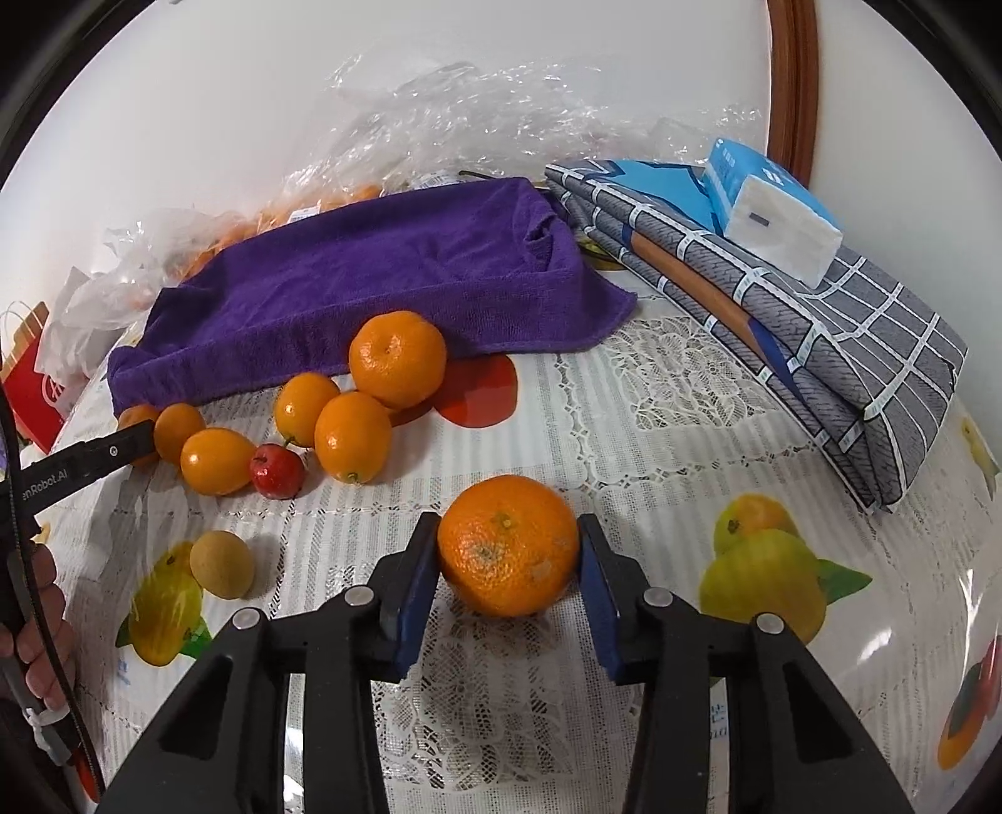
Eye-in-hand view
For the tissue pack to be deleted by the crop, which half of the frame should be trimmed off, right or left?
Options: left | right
right
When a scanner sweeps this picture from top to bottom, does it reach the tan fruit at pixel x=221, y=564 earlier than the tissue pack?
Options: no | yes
no
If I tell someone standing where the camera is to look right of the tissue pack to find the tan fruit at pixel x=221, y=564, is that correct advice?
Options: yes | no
no
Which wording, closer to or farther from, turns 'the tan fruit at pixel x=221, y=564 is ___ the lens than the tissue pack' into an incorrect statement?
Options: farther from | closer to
farther from
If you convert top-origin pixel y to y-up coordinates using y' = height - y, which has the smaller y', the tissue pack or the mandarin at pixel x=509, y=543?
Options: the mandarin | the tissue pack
the mandarin
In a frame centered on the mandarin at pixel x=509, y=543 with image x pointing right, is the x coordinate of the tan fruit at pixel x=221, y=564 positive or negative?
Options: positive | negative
negative
